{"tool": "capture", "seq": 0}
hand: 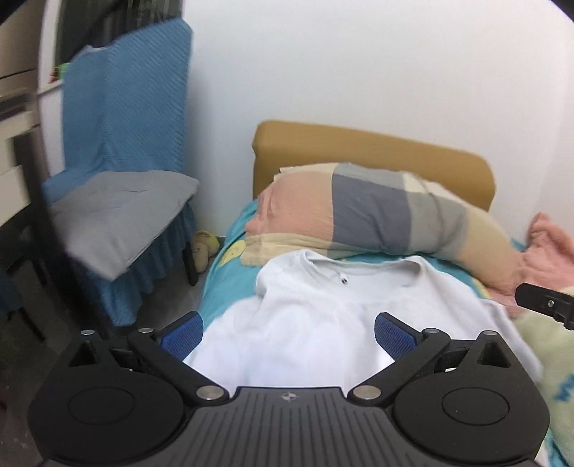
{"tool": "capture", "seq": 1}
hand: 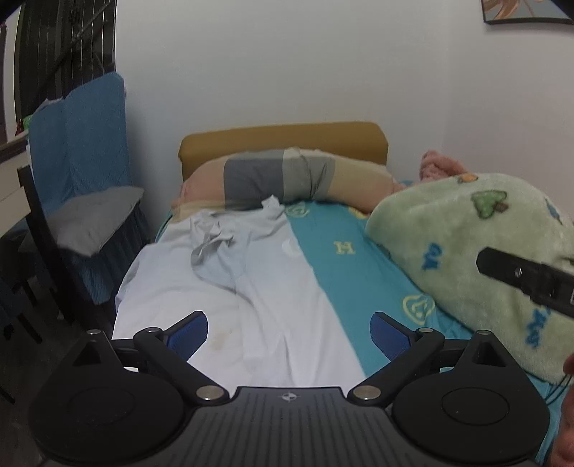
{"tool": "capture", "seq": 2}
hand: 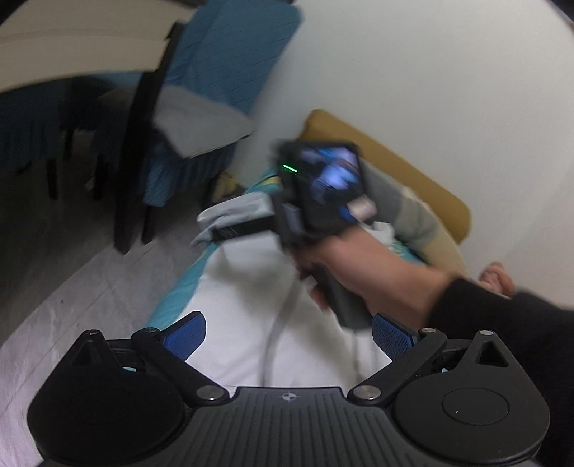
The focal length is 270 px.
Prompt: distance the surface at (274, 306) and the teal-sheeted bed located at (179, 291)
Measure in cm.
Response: 13.1 cm

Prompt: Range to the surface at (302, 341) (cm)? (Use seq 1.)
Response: 35.0 cm

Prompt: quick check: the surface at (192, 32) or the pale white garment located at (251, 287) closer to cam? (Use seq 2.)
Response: the pale white garment located at (251, 287)

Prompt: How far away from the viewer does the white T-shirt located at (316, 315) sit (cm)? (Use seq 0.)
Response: 28.3 cm

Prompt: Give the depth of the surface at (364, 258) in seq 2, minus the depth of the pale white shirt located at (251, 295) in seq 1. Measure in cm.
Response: -18.6 cm

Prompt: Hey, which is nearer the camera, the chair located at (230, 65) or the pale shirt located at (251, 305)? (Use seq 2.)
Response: the pale shirt

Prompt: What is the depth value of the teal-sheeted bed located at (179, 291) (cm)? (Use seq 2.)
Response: 33.7 cm

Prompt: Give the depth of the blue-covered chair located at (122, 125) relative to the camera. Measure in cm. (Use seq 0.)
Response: 61.2 cm

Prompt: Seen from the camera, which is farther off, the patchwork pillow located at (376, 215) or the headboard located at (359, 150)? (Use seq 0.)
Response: the headboard

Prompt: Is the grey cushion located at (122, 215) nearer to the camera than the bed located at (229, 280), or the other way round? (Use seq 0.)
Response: the bed

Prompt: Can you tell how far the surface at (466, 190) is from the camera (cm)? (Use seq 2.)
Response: 101.2 cm

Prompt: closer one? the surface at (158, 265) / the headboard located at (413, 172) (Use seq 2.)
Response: the surface at (158, 265)

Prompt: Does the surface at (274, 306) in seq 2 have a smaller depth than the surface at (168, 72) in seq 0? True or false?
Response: true

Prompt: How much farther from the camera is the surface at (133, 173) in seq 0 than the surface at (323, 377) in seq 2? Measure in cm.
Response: 28.2 cm

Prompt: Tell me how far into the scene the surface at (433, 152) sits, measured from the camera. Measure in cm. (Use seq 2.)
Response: 97.9 cm

